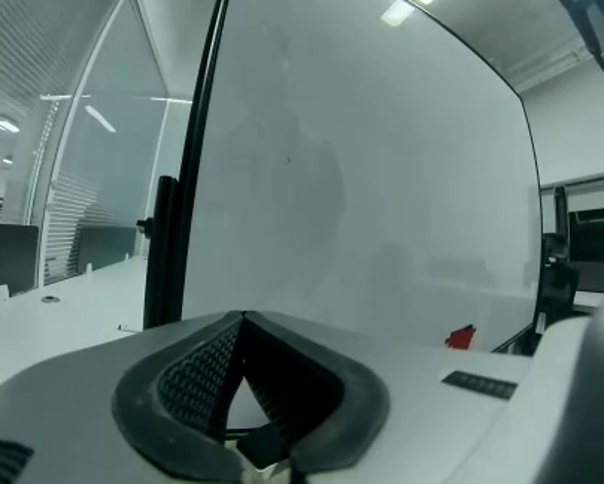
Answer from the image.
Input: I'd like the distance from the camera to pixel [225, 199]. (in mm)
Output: Roughly 203 mm.
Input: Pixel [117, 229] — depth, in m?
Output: Maybe 0.968 m.
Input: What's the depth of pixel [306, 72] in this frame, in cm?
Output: 23.1 cm.
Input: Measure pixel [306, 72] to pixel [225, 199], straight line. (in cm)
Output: 18.8 cm or so.
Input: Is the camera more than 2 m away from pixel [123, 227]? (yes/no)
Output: no
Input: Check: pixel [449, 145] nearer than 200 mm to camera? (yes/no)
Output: no
